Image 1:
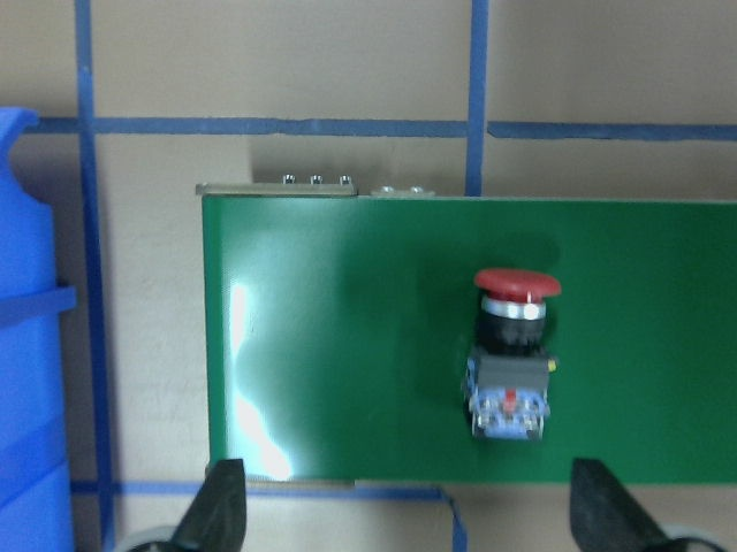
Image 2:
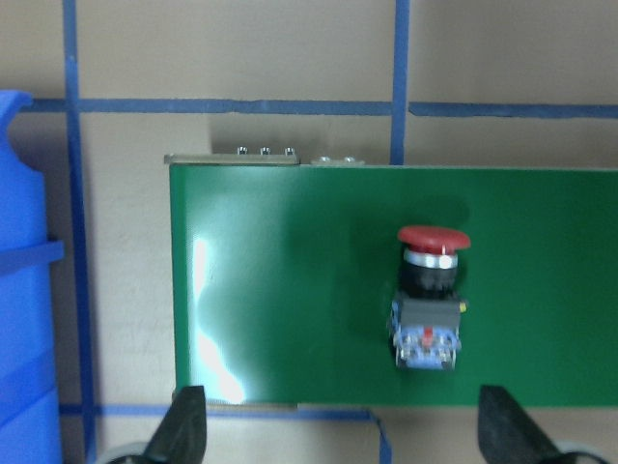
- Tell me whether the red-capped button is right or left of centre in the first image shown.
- Right
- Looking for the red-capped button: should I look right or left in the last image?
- Right
